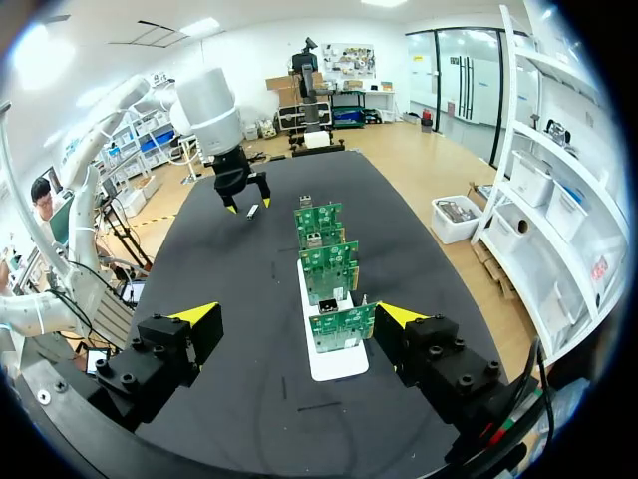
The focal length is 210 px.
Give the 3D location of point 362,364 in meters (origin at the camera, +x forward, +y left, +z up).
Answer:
(0.239, -0.075, -0.177)

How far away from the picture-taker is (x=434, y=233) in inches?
55.27

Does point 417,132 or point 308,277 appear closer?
point 308,277

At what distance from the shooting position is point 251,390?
230 millimetres

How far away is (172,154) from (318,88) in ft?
9.438

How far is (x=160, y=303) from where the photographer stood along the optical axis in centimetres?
35.9

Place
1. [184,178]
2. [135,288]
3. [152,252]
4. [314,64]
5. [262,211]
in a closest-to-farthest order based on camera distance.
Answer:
1. [262,211]
2. [135,288]
3. [152,252]
4. [314,64]
5. [184,178]

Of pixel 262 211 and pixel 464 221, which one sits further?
pixel 464 221

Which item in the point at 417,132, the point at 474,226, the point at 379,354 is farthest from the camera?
the point at 417,132

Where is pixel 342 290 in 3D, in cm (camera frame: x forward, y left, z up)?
(27.6, -4.8, -7.8)

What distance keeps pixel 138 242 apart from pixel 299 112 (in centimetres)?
303.1

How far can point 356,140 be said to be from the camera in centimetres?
301.0

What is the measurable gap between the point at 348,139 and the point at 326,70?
1.708 metres

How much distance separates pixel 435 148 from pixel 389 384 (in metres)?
3.383

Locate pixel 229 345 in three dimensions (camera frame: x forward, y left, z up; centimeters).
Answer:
(28.8, 12.3, -18.0)

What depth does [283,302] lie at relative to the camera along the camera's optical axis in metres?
0.341

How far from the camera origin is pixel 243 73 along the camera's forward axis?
9.137 feet

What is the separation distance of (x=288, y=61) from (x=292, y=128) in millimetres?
1344

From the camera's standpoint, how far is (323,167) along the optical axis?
0.698 metres

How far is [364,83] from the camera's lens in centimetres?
341.5

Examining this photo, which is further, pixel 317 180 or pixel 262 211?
pixel 317 180

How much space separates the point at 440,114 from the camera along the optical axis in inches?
123.34

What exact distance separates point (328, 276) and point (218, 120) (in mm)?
341
